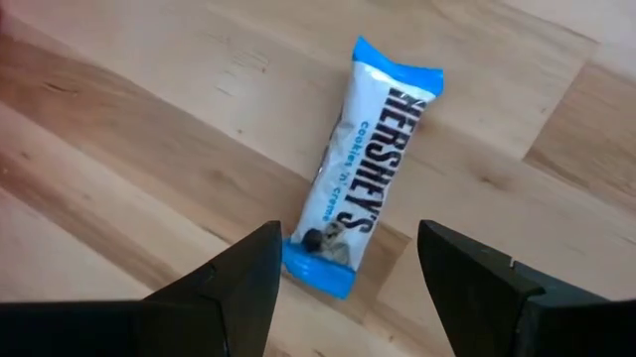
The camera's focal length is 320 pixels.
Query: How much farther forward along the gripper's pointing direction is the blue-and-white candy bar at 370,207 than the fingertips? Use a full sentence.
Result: Looking down the gripper's axis, the fingertips are behind the blue-and-white candy bar at 370,207 by 0.9 cm.
